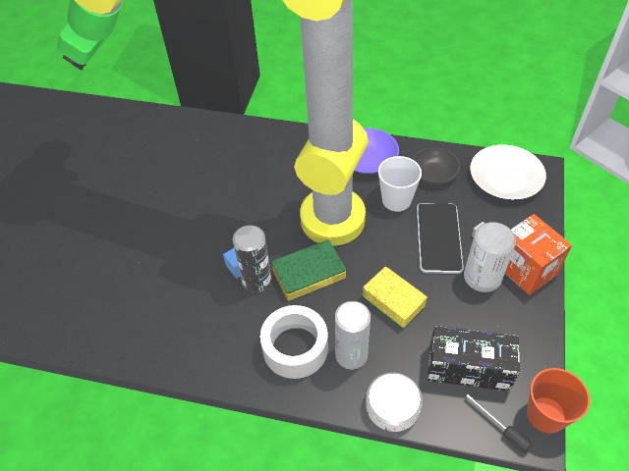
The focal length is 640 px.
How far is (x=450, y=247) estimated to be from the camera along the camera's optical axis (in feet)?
3.852

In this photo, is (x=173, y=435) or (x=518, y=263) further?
(x=173, y=435)

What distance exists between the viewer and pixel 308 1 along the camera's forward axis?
31.64 inches

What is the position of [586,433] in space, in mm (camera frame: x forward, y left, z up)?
(1644, -695, -506)

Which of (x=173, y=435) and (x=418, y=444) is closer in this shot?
(x=418, y=444)

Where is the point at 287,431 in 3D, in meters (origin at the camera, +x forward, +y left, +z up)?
(1.672, 0.070, -0.510)

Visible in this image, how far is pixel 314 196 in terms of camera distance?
1154 millimetres

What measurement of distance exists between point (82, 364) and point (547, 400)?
75.2 centimetres

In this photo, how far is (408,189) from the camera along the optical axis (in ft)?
3.859

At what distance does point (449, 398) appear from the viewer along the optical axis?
101.0 centimetres

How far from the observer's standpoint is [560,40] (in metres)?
2.603

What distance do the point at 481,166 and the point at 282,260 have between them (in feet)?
1.493

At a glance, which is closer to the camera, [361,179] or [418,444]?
[418,444]

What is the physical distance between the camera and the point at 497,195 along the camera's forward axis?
1226mm

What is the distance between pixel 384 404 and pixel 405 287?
0.211m

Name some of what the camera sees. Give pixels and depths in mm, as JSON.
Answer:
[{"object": "can", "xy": [393, 401], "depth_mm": 973}, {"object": "box", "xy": [536, 254], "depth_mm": 1061}, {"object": "cup", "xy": [556, 400], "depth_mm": 995}, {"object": "screwdriver", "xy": [508, 432], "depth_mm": 955}]

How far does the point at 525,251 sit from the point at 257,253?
17.45 inches

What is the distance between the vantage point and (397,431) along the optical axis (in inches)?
38.40
